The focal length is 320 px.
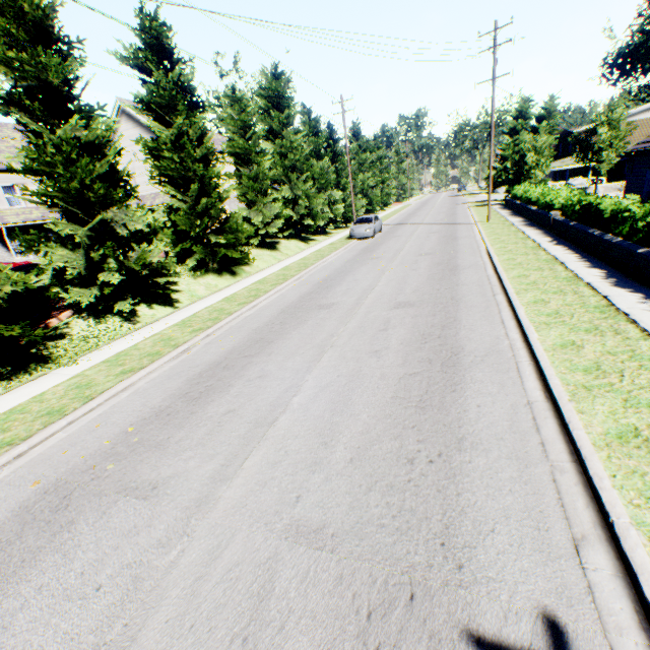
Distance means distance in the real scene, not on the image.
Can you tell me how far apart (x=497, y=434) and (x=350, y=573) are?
281 centimetres

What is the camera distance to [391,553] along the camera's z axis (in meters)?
3.37

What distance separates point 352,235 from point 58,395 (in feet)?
71.6

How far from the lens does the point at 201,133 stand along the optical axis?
15.1 metres

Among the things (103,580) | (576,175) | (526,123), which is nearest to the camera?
(103,580)

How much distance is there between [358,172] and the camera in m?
43.3

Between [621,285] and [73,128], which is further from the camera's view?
[73,128]

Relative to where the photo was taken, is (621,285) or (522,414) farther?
(621,285)

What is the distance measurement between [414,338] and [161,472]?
19.4ft

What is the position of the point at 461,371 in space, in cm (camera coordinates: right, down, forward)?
(267, 90, 636)

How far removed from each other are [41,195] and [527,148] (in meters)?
38.3

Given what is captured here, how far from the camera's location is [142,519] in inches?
165

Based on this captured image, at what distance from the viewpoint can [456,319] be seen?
8719 millimetres

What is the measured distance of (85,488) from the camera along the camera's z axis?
488 cm

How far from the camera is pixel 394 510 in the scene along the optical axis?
3.81m

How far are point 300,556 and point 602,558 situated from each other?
9.62ft

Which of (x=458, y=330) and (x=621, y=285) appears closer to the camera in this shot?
(x=458, y=330)

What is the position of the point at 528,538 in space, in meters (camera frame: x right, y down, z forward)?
(2.08, 2.18, 3.32)

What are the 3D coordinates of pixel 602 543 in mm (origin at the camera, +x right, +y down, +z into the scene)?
(2719, 2143, 3182)

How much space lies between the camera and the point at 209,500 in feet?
14.2

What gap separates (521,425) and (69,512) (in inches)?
257

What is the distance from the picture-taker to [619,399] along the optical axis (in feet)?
15.9

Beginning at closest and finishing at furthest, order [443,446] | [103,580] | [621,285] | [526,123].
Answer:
[103,580], [443,446], [621,285], [526,123]
